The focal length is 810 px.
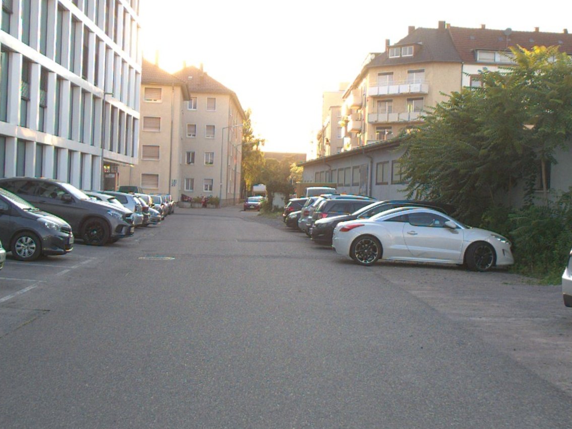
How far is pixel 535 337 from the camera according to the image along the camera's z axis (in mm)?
8961

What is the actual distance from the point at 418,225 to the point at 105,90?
38.0 m

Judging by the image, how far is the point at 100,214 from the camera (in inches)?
902

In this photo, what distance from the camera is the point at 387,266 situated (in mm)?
17852

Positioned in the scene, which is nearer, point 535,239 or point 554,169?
point 535,239

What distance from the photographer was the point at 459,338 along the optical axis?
28.9 feet

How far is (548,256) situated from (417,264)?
2936 mm

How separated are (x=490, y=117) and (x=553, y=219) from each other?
276 centimetres

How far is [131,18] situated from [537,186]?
45.5m

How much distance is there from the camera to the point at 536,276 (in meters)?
17.5

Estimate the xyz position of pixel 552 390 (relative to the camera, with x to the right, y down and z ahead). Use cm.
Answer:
(211, 133, 650)

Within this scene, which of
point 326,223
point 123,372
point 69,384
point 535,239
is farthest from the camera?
point 326,223

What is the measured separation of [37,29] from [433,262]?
955 inches

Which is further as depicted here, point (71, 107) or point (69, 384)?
point (71, 107)

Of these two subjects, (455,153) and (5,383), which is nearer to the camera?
(5,383)

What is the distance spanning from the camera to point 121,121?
5806 centimetres

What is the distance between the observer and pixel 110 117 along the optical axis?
52.9 meters

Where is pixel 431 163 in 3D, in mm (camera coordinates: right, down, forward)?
(4464, -1502, 24886)

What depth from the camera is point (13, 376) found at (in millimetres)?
6709

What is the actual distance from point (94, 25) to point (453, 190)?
30128 millimetres

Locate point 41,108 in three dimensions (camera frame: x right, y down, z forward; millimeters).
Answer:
(-11912, -4910, 39323)

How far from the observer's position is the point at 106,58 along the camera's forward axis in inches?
2069

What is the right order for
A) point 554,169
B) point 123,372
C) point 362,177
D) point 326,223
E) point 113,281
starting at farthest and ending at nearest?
point 362,177 > point 326,223 > point 554,169 > point 113,281 > point 123,372
